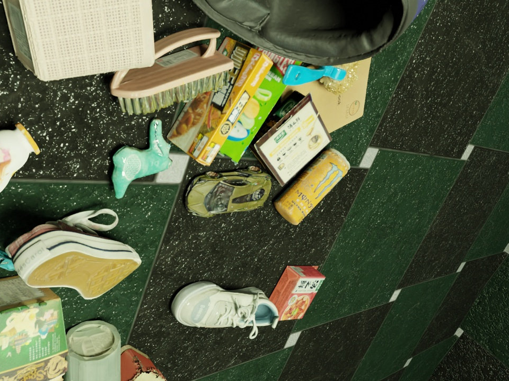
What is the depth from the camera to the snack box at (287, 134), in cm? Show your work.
Opposite edges: (266, 166), (320, 116)
Actual size parallel to the image plane ≈ 11.4 cm
Size in the image = √((320 - 266)² + (166 - 116)²) = 74 px
Focal length ≈ 490 px
Distance from the camera = focal length · actual size / size in the image = 490 · 11.4 / 74 = 75.5 cm
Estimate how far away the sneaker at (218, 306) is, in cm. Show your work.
Opposite edges: (173, 298), (278, 319)
Actual size parallel to the image plane ≈ 19.2 cm
Size in the image = √((278 - 173)² + (319 - 298)²) = 107 px
Distance from the camera = focal length · actual size / size in the image = 490 · 19.2 / 107 = 87.9 cm
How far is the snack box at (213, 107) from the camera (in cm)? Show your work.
Opposite edges: (253, 48), (189, 155)
Actual size parallel to the image plane ≈ 15.9 cm
Size in the image = √((253 - 189)² + (155 - 48)²) = 125 px
Distance from the camera = focal length · actual size / size in the image = 490 · 15.9 / 125 = 62.3 cm
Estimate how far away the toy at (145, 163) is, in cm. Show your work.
Opposite edges: (112, 181), (170, 144)
Actual size parallel to the image plane ≈ 8.7 cm
Size in the image = √((170 - 112)² + (181 - 144)²) = 69 px
Distance from the camera = focal length · actual size / size in the image = 490 · 8.7 / 69 = 61.8 cm
